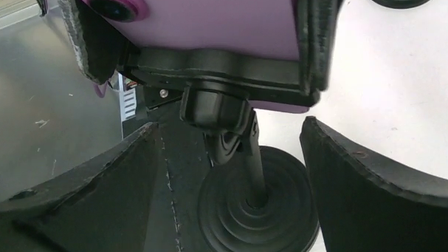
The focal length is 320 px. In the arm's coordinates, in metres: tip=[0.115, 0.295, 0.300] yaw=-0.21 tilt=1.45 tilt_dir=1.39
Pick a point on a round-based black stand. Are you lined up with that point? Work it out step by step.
Round-based black stand: pixel (266, 231)
Spot straight below the gripper: (230, 124)
Gap right in the image ≈ -0.020 m, ignoring height (the point only appears right of the landing spot because of the viewpoint)
Gap up in the image ≈ -0.009 m
Image right, in the arm's axes = (cos(yaw), sin(yaw)) = (cos(-0.21), sin(-0.21)) = (0.978, -0.208)
Image up, in the arm's axes = (-sin(yaw), cos(yaw)) = (0.208, 0.978)
Move = gap right × image right + gap up × image up = -0.020 × (0.978, -0.208) + (-0.009) × (0.208, 0.978) = (-0.021, -0.005) m
Goal = tip + move = (0.115, 0.295) + (-0.021, -0.005) = (0.094, 0.290) m
Distance to move = √((-0.021)² + (-0.005)²) = 0.022 m
Lined up (within 0.02 m)? 0.022 ≥ 0.02, so no
